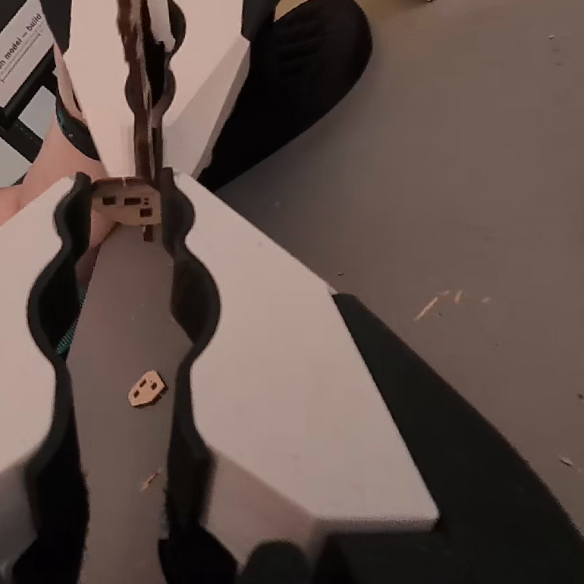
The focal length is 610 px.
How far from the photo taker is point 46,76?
2.789ft

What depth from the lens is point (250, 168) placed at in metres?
0.35

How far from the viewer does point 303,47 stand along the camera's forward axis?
1.147ft

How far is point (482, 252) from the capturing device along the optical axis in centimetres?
21.8

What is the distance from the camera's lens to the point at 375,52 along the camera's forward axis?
33.7 centimetres

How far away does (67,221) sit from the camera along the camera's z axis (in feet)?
0.35

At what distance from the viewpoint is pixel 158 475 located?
9.72 inches
